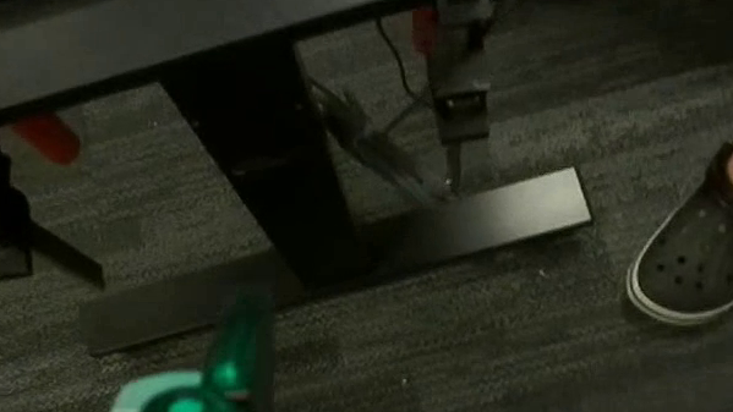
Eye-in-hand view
What's the depth of pixel (661, 5) in this frame? (in centimetres) Format: JSON
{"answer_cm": 122.6}
Estimate the distance that separates pixel (694, 100) and the black table at (98, 37). (in centimetres) Format: JSON
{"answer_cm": 95.8}
From where this photo was taken, how far away is the black table at (98, 37)? (in centimetres) Format: JSON
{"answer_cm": 38.6}
Is pixel (187, 43) in front of pixel (687, 341), as seen from the camera? Format: JSON
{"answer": true}
How far apart, point to point, are pixel (160, 281) and pixel (687, 341)? (in centimetres) Format: JSON
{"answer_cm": 65.8}
What depth would a depth sensor at the camera report for pixel (160, 281)? (in centimetres) Format: JSON
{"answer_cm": 114.4}
the depth at pixel (111, 17)? (in centimetres) Format: JSON
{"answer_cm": 38.8}
